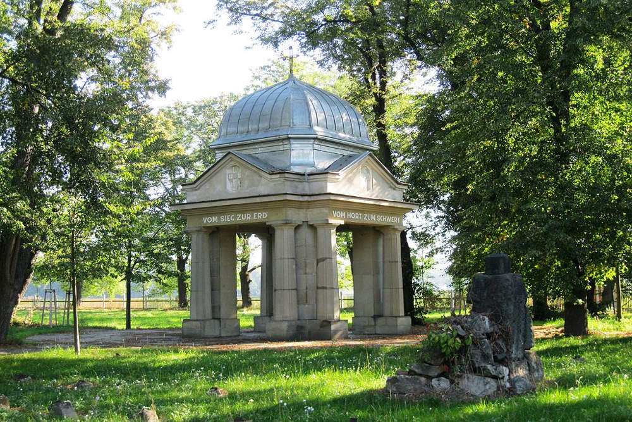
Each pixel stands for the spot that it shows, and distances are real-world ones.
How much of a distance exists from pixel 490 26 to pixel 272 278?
11.5 metres

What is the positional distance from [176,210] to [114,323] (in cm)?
907

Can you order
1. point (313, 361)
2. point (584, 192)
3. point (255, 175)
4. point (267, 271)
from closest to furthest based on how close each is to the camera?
point (313, 361), point (584, 192), point (255, 175), point (267, 271)

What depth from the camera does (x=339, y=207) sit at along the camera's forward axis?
75.6ft

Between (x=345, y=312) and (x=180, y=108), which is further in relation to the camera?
(x=180, y=108)

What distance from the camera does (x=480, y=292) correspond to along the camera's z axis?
1180 centimetres

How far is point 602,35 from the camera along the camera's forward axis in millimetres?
20578

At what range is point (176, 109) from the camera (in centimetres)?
5566

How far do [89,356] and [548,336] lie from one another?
12.8 metres

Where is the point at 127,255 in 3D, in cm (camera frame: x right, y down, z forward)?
(-709, 166, 2866)

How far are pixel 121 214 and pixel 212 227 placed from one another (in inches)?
287

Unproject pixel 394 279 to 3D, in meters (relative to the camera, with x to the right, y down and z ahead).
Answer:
(2.57, 2.25, 25.11)

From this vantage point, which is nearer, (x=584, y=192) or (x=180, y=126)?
(x=584, y=192)

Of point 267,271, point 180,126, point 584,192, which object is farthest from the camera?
point 180,126

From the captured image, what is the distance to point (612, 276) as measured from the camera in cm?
2169

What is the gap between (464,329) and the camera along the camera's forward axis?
11.2 meters

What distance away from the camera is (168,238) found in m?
30.5

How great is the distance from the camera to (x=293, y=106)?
80.5ft

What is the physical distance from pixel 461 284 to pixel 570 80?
434 inches

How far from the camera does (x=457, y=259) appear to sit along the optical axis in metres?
25.7

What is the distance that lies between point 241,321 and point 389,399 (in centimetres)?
2468

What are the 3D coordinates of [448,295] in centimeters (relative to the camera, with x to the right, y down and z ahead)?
(878, 561, 5053)

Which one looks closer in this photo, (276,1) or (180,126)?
(276,1)
